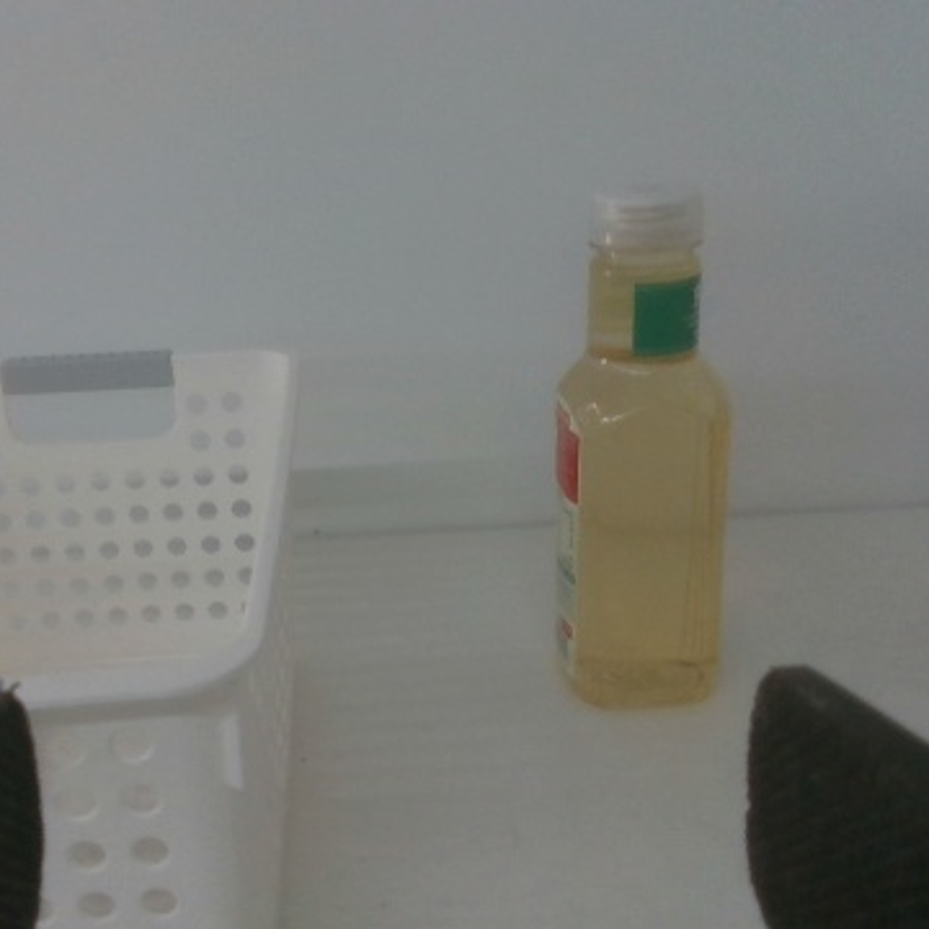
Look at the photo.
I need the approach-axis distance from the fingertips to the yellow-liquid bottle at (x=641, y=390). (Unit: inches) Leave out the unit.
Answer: 11.9
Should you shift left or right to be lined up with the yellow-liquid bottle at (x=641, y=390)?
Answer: right
